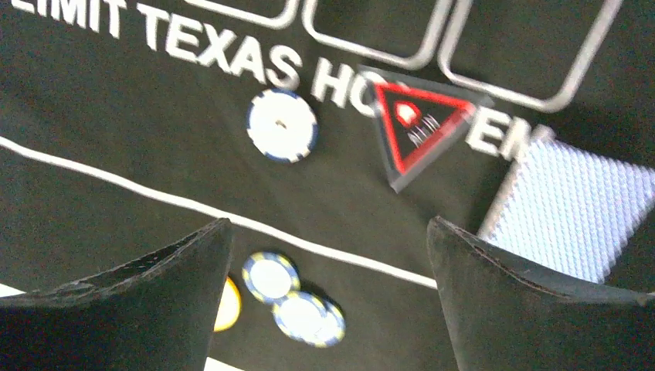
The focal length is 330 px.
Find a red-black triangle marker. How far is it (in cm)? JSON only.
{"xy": [424, 115], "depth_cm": 18.3}
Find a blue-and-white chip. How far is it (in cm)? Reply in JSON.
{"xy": [283, 127], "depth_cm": 19.5}
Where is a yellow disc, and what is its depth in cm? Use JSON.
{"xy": [230, 309], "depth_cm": 24.6}
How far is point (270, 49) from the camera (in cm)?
19.2
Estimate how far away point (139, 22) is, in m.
0.20
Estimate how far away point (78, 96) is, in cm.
21.7
